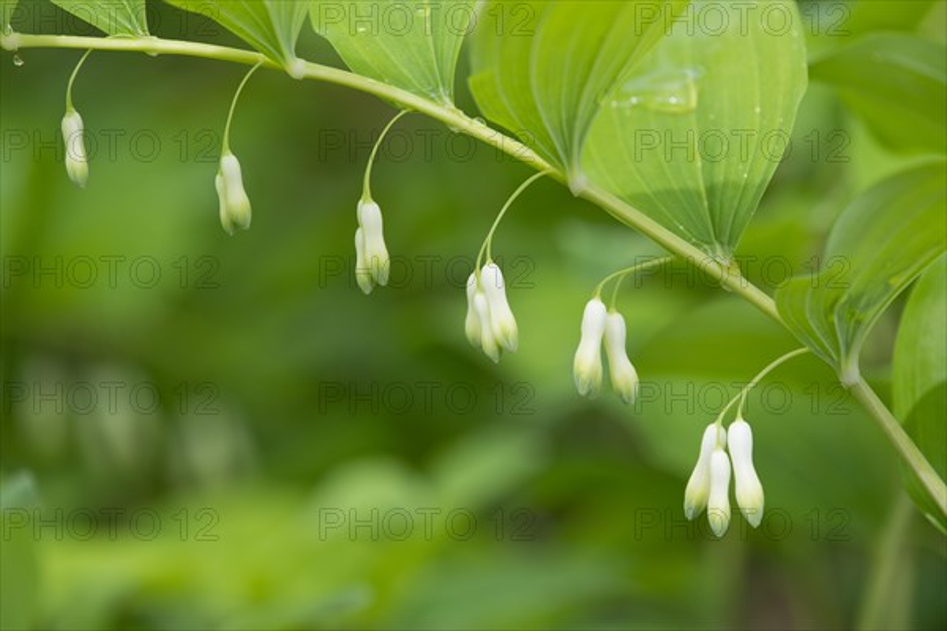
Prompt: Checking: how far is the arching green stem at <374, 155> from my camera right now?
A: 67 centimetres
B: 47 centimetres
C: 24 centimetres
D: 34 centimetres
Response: D

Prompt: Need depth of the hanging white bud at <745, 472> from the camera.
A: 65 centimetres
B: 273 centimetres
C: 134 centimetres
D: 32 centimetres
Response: D

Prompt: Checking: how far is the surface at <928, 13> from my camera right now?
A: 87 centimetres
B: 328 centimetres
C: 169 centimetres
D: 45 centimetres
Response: D

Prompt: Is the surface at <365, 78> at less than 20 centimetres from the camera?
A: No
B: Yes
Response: A

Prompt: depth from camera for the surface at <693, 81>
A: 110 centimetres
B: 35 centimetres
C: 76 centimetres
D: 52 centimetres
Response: B

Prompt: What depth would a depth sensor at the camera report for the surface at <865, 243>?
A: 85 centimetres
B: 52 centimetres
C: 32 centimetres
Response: C

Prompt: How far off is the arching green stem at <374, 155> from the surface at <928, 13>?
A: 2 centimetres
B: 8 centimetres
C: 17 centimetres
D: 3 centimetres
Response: C

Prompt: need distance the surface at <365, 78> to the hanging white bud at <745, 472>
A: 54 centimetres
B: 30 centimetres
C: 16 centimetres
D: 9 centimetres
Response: D

